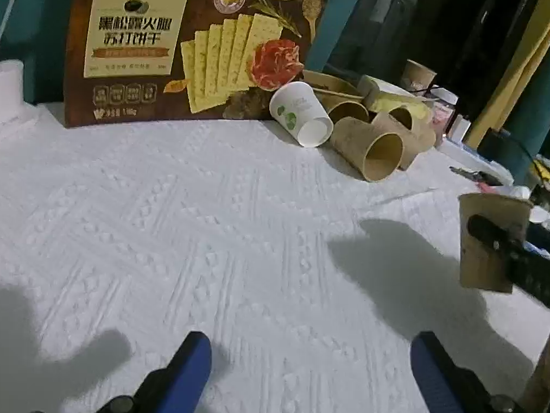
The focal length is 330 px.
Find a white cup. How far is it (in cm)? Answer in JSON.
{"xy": [293, 107], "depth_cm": 43.1}
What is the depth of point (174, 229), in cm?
25.9
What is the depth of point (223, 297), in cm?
22.8
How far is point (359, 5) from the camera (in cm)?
112.5
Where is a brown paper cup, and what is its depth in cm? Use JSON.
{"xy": [384, 153], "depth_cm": 44.5}
